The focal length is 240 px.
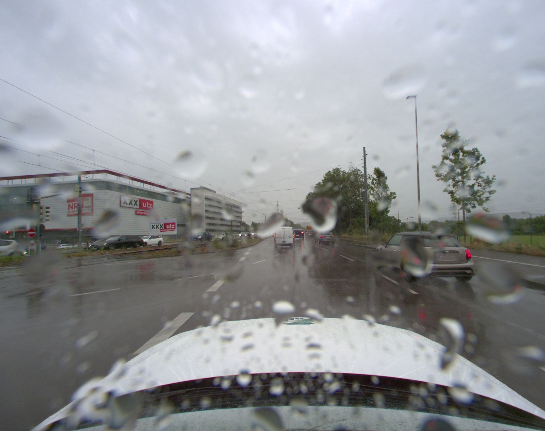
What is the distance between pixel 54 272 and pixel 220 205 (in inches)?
363

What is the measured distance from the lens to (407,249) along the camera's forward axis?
21.3 ft

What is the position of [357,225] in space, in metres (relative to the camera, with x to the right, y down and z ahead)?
(13.67, 1.55, 37.05)

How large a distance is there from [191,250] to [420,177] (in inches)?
741

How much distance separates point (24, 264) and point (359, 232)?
33.5 metres

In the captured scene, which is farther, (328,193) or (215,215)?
(328,193)

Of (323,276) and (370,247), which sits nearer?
(323,276)

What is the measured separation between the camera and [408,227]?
21.6 metres

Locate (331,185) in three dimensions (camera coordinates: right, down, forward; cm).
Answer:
(1247, -612, 4912)

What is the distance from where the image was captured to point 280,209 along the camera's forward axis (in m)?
19.1

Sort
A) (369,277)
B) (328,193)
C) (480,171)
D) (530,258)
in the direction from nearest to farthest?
(369,277)
(530,258)
(480,171)
(328,193)

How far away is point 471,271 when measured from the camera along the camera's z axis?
17.8 feet

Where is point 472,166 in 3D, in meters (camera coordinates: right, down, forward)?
(13.04, -3.15, 14.70)

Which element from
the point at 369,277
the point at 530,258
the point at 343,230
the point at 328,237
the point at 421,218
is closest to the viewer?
the point at 369,277

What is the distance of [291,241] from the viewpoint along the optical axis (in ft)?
60.7

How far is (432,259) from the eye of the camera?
564cm

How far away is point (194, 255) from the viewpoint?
16.2m

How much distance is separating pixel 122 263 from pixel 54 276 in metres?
3.61

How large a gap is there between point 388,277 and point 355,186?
43679 millimetres

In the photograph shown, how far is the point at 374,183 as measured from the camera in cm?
2849

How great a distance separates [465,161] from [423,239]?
1311cm

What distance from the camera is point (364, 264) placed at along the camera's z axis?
9882mm

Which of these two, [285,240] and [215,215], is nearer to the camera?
[215,215]
